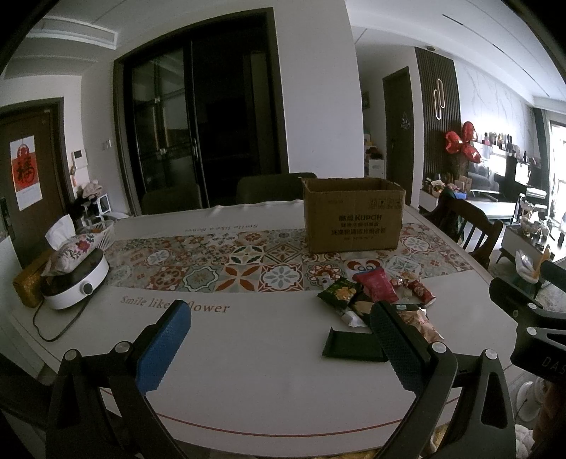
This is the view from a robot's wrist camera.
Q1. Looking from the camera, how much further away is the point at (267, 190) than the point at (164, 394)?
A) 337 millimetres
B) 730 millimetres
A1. B

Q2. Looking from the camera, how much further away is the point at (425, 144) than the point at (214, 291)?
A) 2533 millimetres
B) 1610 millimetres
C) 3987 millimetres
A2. B

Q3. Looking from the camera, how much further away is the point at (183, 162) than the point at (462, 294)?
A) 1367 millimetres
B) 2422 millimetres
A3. A

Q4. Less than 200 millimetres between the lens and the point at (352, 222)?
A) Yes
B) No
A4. B

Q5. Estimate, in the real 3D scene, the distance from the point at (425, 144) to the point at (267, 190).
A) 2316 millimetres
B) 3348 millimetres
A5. A

